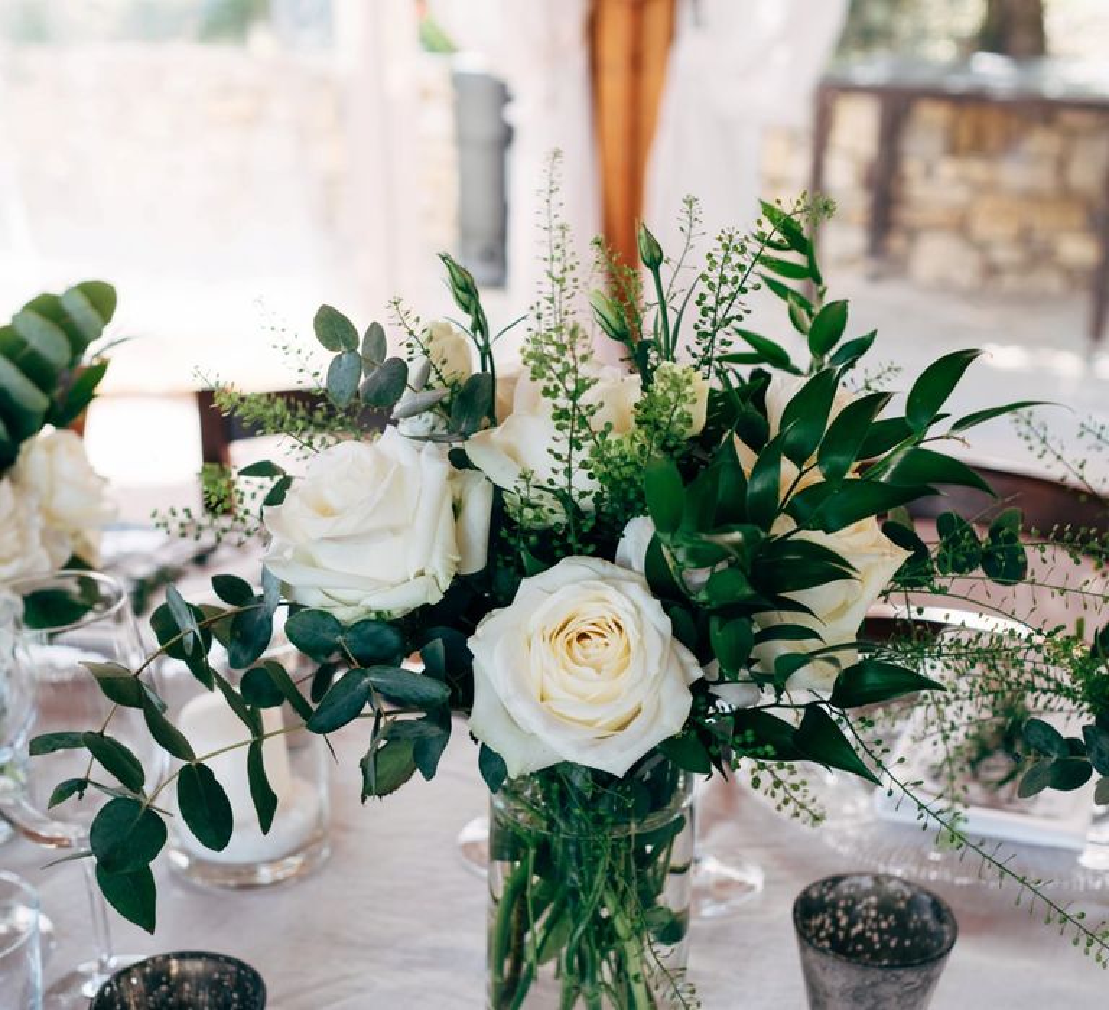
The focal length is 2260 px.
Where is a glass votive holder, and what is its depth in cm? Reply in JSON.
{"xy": [283, 776], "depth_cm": 124.3}
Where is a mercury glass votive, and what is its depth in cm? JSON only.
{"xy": [184, 984], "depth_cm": 102.9}
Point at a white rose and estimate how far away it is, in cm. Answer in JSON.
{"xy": [579, 670], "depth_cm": 91.4}
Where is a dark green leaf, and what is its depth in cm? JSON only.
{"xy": [862, 502], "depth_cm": 91.2}
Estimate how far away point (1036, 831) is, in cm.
125.2
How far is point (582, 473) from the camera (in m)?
0.955
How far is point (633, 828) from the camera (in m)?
1.005
